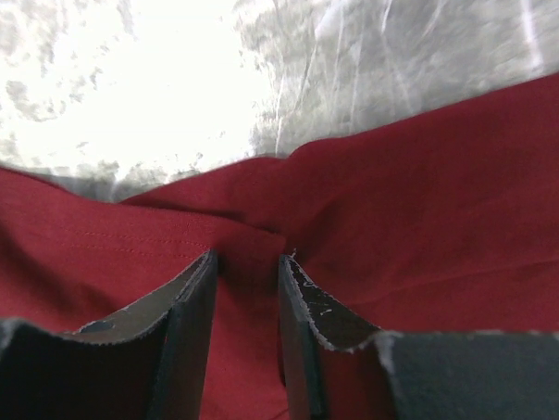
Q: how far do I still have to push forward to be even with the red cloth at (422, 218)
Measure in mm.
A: 14 millimeters
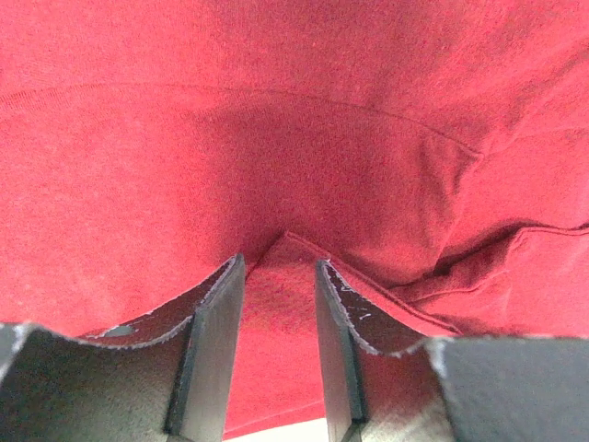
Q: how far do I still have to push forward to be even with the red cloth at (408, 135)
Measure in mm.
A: 28 millimeters
